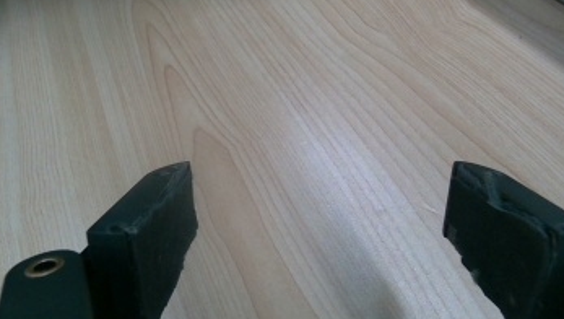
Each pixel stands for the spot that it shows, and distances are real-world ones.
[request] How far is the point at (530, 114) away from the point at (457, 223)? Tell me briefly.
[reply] Estimated: 5.2 inches.
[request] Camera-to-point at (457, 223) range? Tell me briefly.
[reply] It's 3.5 inches away.
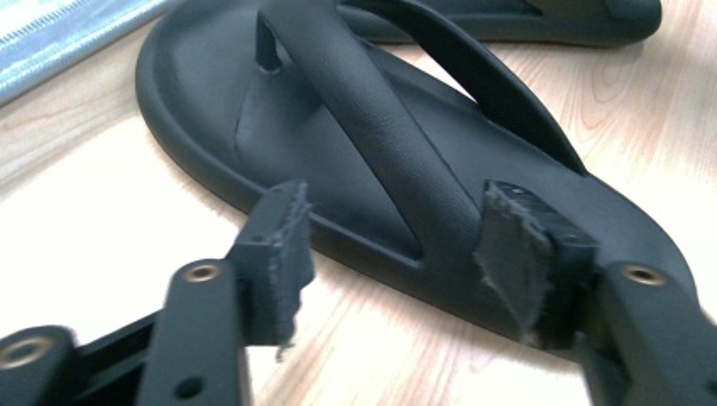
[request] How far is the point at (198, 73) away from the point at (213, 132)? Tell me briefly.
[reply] Estimated: 1.4 inches.
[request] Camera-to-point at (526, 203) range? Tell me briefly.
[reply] It's 3.4 inches away.
